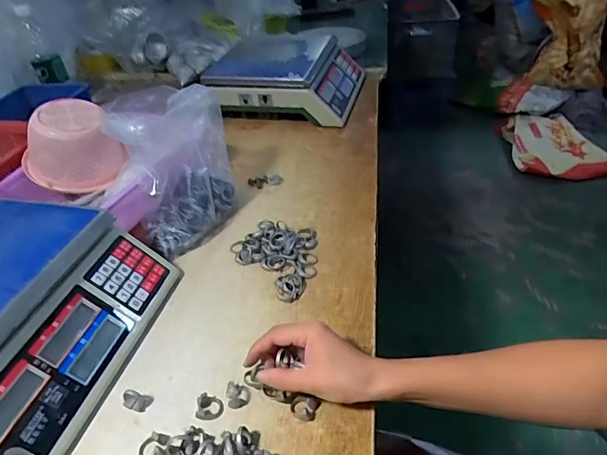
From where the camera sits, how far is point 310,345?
387mm

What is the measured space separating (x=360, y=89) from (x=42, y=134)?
0.660 metres

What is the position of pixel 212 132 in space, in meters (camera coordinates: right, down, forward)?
(-0.134, -0.141, 0.640)

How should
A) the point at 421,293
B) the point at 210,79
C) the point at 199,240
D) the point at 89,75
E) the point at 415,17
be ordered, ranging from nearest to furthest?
1. the point at 199,240
2. the point at 210,79
3. the point at 89,75
4. the point at 421,293
5. the point at 415,17

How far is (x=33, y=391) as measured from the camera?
39.4 cm

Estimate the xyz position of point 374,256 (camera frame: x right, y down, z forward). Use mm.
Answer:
(93, 39, 568)

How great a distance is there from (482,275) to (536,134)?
3.435 feet

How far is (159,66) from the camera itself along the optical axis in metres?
1.098

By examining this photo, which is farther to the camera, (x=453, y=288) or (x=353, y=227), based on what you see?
(x=453, y=288)

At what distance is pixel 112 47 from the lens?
1.138 m

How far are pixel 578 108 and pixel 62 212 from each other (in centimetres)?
247.6

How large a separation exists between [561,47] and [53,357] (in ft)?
8.418

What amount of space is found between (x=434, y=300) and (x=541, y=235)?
0.610 m

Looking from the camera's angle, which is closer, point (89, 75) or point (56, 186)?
point (56, 186)

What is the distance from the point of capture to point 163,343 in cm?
48.2

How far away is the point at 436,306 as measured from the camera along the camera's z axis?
1458 mm

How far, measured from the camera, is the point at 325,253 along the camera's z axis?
57.7 centimetres

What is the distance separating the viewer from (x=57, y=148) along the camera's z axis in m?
0.602

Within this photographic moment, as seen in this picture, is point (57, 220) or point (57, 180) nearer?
point (57, 220)

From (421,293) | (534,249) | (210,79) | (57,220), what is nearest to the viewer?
(57,220)

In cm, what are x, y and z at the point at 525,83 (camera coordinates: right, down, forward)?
(127.3, -82.8, 247.7)

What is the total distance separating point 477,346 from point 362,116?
0.964m

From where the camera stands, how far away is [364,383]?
37.3cm
